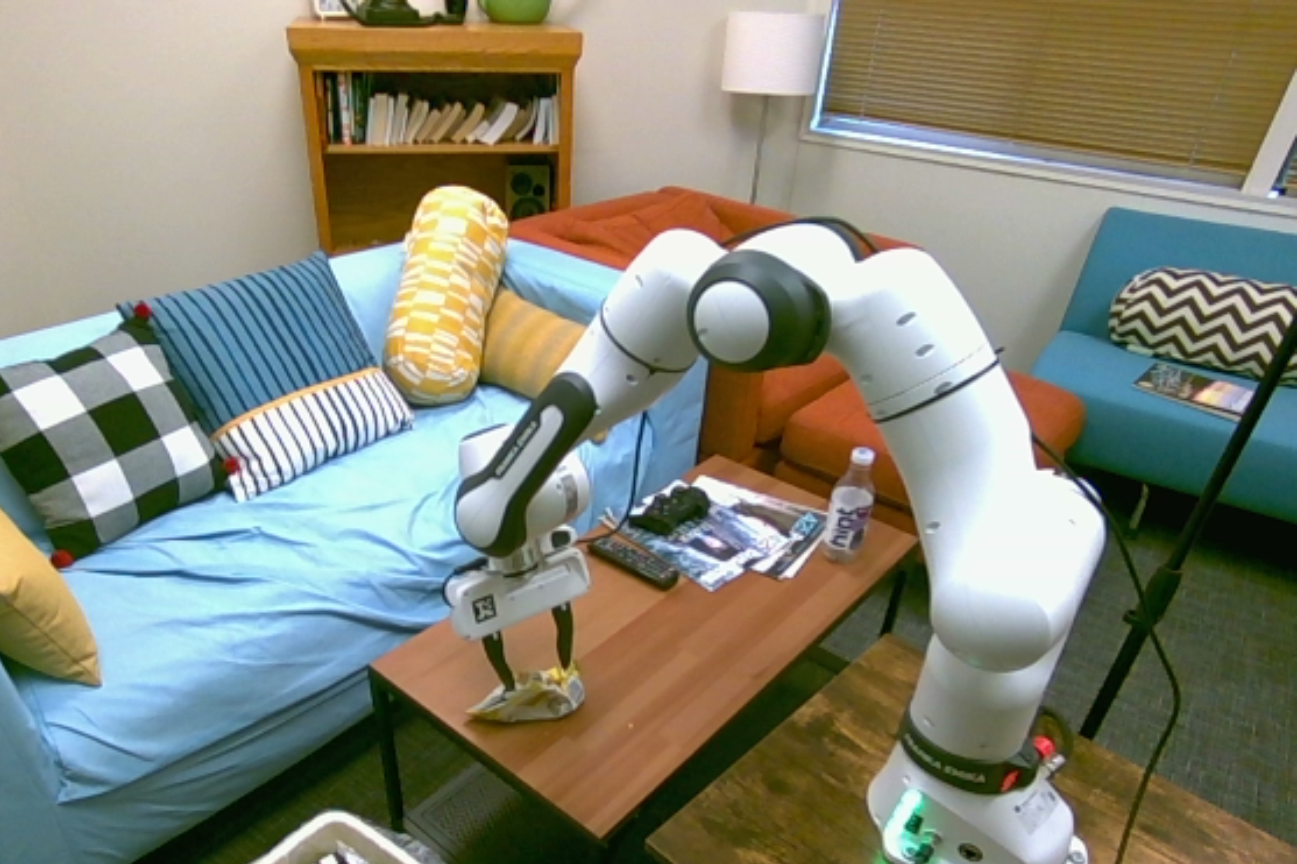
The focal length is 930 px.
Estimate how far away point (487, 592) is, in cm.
118.2
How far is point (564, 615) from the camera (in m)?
1.25
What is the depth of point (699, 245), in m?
0.85
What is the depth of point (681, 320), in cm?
87.3
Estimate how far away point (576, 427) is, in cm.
93.6
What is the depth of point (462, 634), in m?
1.17
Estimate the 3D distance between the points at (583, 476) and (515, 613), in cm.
21.6
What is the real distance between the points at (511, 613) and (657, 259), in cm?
50.9
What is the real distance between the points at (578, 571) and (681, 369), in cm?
39.4
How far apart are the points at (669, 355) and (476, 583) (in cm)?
41.0
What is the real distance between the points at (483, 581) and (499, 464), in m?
0.22
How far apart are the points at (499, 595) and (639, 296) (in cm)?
45.4
